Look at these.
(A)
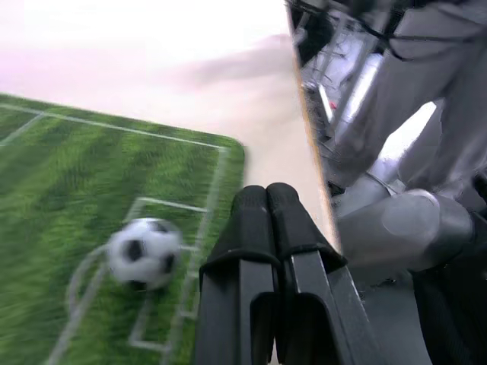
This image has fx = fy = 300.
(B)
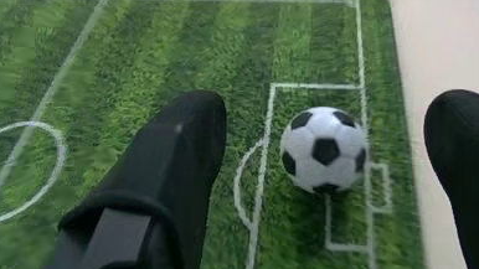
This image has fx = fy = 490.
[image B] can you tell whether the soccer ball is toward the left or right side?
right

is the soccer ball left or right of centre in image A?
left

